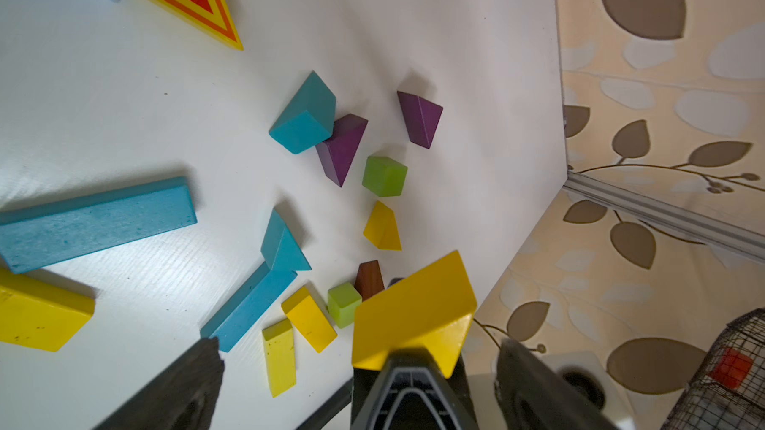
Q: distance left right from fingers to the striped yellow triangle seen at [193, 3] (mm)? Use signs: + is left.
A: +83
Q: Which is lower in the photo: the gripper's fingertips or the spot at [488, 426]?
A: the spot at [488, 426]
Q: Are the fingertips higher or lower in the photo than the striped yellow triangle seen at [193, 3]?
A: lower
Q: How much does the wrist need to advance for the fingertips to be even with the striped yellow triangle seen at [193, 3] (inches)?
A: 4.2
